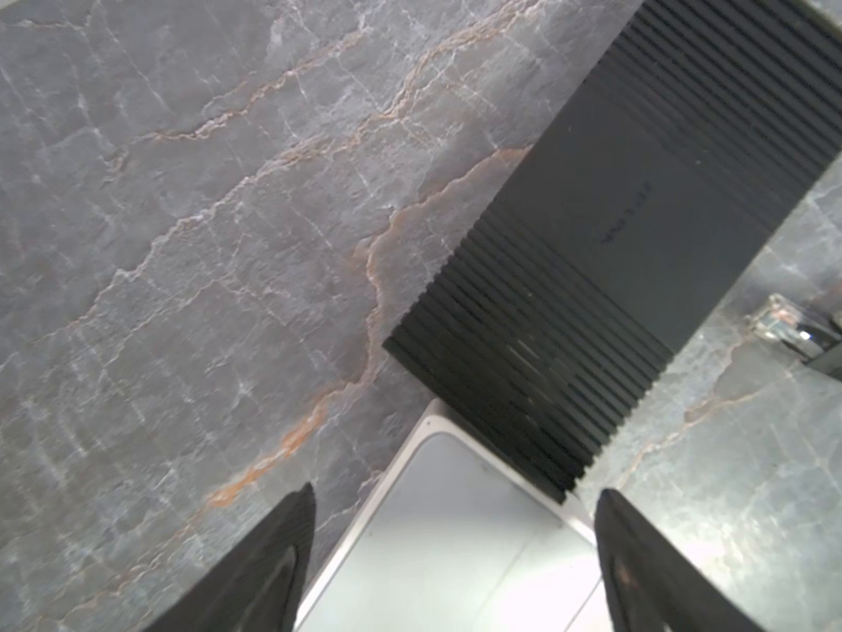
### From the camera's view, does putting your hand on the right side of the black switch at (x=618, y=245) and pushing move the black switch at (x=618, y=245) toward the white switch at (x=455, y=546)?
yes

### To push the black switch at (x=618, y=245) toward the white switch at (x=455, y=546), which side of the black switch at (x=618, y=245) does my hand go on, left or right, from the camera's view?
right

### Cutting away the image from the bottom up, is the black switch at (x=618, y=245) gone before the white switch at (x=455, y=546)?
no

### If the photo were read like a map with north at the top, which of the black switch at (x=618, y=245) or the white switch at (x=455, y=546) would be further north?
the black switch

